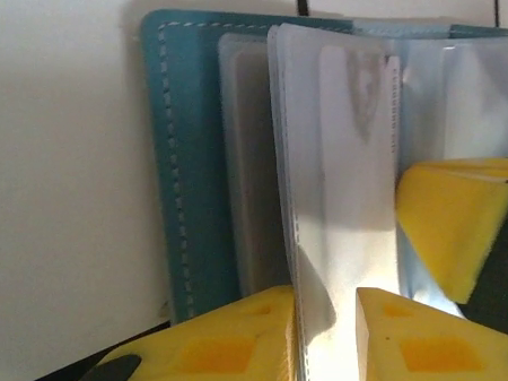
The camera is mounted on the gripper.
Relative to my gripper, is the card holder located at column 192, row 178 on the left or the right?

left

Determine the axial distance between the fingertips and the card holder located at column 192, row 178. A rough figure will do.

0.01 m

